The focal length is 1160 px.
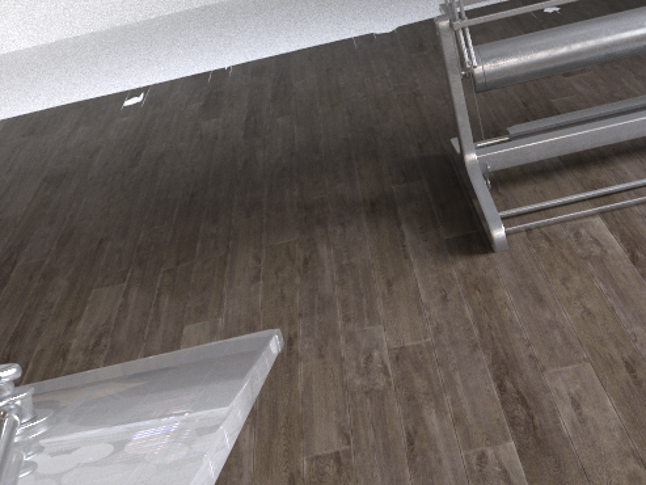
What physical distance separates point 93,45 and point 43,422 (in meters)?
6.57

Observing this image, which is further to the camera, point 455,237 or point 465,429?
point 455,237

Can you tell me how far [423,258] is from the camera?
3290mm

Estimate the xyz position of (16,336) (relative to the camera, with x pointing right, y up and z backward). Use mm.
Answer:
(-908, -277, -3462)

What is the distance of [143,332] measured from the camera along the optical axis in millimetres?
3276

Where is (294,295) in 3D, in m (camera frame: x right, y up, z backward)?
(-0.08, -0.15, -3.27)

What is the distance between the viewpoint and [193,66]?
631 cm

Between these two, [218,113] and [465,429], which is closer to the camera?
[465,429]

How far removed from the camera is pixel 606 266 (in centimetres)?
298

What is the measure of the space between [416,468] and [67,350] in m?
1.30

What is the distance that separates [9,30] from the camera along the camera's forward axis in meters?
8.02

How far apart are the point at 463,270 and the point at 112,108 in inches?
124

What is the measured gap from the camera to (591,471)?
2.21 m

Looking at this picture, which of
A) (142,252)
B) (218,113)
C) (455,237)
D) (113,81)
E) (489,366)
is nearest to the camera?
(489,366)

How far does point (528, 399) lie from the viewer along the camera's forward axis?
250cm

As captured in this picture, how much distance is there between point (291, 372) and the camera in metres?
2.86

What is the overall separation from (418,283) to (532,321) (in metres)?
0.43

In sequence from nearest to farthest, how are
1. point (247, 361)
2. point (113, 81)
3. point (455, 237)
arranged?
point (247, 361) → point (455, 237) → point (113, 81)

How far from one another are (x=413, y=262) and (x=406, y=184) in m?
0.65

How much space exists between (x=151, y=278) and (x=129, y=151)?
4.98ft

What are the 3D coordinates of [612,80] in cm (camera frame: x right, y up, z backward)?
(110, 62, -438)

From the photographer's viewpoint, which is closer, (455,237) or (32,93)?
(455,237)

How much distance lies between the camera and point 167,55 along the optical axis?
265 inches
